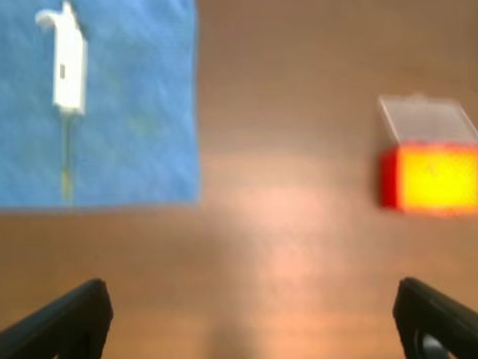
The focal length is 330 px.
Would you say the blue cloth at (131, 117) is less than 20 cm from the gripper's fingertips? Yes or no? no
